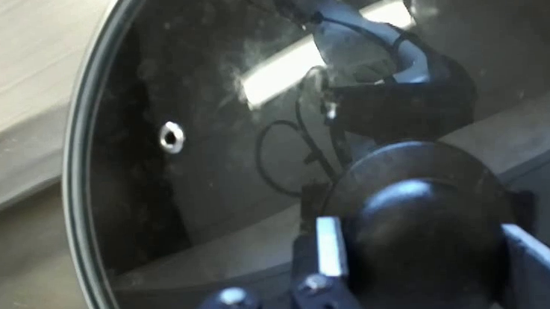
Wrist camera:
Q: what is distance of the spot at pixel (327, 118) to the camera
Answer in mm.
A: Estimated at 198 millimetres.
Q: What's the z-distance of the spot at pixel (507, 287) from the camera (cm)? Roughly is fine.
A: 15 centimetres, roughly.
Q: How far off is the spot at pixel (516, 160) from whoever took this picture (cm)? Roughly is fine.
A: Close to 19 centimetres.
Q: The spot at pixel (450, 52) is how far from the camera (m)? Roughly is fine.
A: I'd say 0.19 metres.
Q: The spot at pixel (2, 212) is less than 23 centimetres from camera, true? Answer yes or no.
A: No
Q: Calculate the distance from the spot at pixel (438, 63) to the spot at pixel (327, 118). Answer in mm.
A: Roughly 43 millimetres.
